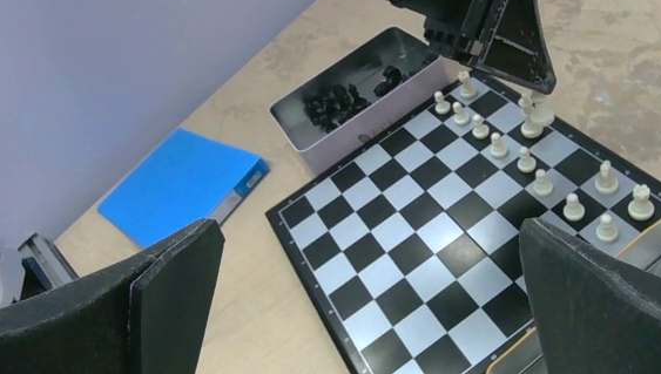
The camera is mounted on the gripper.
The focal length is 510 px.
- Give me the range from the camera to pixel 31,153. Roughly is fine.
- 69cm.
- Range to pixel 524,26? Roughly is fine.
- 35cm.
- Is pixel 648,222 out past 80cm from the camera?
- No.
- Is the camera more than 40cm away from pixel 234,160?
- Yes.
